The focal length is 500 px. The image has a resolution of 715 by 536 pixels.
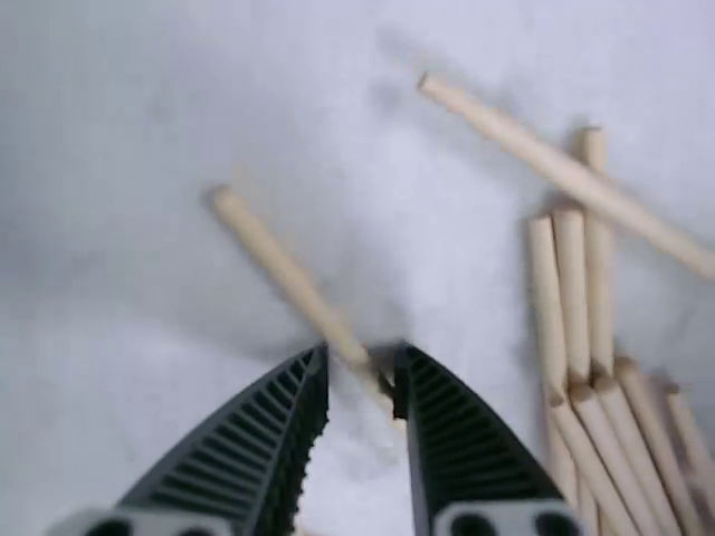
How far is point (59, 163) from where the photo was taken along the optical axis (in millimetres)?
101

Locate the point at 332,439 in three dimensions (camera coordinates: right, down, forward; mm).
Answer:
(-7, 45, 134)

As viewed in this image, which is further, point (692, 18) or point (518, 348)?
point (518, 348)

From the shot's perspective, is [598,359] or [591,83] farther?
[598,359]

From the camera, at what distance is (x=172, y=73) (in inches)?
3.72

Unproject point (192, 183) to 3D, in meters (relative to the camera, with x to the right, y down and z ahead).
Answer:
(-0.034, -0.018, 0.103)

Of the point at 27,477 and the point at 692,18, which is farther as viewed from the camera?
the point at 27,477

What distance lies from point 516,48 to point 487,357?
69 mm

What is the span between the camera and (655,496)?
138 millimetres

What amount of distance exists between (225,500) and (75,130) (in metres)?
0.075

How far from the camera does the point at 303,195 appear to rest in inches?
4.07

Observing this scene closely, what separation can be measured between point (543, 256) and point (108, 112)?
93 mm

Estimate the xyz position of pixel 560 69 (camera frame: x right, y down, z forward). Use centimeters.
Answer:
(3.8, -3.7, 9.4)

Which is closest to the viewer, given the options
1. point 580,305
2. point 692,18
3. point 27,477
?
point 692,18

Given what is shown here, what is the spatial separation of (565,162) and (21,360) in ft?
0.425

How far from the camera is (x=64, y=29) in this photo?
0.091m

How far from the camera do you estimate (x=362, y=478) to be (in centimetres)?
14.1

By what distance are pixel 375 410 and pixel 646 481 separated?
0.247 ft

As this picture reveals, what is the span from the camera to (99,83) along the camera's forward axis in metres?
0.095

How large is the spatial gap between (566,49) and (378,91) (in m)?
0.035

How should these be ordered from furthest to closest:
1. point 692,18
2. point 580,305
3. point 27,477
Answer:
point 27,477 > point 580,305 > point 692,18

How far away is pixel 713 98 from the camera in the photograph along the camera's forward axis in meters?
0.097

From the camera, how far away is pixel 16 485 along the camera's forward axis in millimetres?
139
